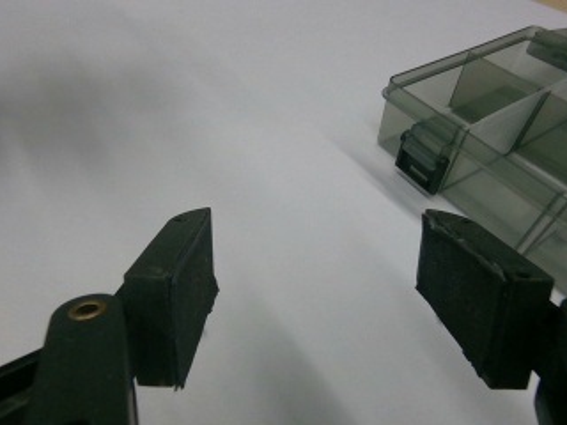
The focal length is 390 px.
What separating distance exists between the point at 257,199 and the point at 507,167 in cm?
11.3

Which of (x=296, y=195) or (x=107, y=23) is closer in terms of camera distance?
(x=296, y=195)

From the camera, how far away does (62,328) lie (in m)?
0.06

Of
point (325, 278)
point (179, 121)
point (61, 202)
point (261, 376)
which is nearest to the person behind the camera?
point (261, 376)

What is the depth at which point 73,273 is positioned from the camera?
0.547 ft

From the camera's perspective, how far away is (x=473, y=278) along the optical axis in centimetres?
7.8

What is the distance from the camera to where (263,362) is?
14.4 cm

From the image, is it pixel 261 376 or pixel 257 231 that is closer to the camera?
pixel 261 376

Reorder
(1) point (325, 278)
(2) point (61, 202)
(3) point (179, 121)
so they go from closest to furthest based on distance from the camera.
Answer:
(1) point (325, 278)
(2) point (61, 202)
(3) point (179, 121)

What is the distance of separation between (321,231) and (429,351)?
0.07m

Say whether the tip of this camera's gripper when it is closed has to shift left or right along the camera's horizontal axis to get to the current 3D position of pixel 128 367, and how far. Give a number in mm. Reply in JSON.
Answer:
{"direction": "left", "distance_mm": 30}

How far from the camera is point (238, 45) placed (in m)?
0.30

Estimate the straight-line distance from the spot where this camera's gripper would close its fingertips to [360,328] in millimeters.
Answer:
60

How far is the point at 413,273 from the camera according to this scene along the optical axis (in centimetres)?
17.0

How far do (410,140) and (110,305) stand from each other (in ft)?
0.53

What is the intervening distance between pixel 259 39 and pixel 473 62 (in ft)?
0.55

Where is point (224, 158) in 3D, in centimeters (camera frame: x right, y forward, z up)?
(-3.3, 21.7, 3.0)

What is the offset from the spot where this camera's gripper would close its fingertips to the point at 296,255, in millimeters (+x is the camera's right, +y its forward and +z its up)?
(-3, 63, -11)

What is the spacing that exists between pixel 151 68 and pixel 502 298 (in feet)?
0.91

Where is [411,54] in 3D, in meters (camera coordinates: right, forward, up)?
(0.101, 0.303, 0.125)

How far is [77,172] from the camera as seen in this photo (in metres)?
0.21

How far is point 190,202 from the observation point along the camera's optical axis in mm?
194

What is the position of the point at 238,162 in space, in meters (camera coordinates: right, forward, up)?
(-0.025, 0.215, 0.028)

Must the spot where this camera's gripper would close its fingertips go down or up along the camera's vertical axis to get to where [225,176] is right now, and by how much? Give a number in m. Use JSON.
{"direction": "up", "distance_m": 0.028}

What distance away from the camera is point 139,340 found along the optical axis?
6.9 cm

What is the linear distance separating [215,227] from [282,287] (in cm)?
4.6

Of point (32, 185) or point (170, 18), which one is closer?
point (32, 185)
